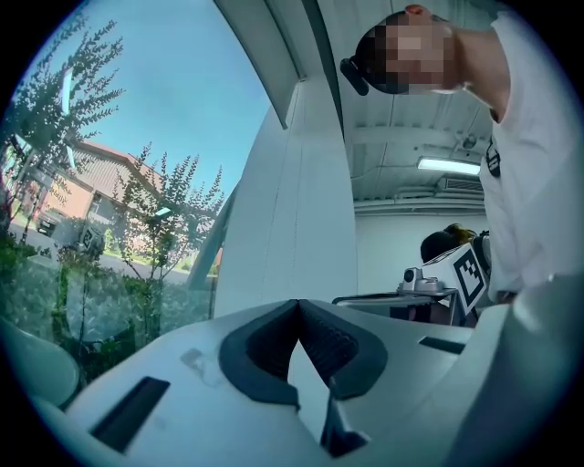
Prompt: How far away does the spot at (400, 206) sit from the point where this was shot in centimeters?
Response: about 208 cm

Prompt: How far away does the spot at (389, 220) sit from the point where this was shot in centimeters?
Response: about 241 cm

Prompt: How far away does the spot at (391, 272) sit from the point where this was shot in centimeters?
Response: about 211 cm

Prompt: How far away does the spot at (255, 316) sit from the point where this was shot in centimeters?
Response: about 7 cm

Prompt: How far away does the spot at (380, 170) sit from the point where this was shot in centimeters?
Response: about 185 cm

